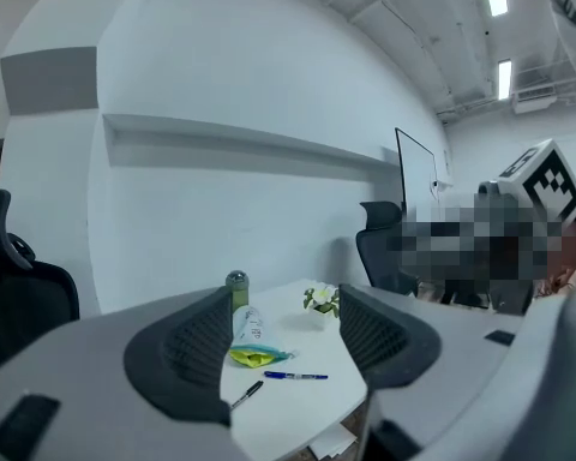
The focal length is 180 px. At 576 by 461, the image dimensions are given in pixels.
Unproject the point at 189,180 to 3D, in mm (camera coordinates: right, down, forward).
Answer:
(-432, -205, 706)

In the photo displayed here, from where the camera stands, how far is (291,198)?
3.279 ft

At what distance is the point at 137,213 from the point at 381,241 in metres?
1.204

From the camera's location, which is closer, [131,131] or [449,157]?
[131,131]

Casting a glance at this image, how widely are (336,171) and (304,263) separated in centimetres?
66.7

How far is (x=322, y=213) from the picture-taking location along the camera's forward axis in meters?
1.135

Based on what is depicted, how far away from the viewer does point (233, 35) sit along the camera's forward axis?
22.12 inches

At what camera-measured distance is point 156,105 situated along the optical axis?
0.464 metres

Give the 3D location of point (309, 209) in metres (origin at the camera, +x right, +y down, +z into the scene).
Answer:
(0.126, -0.125, 1.077)

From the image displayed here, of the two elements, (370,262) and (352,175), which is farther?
(352,175)

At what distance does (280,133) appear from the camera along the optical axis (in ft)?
2.480

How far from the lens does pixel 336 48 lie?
98.1cm

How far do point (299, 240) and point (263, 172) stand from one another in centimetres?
43.6

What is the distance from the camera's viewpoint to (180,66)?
0.476m

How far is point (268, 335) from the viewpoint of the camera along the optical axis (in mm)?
469

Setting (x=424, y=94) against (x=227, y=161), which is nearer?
(x=227, y=161)

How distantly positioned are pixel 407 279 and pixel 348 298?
4.114ft

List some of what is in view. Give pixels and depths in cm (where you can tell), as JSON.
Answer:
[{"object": "blue pen", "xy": [294, 376]}, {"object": "black pen", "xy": [247, 394]}, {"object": "pouch", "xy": [256, 345], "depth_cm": 41.8}]
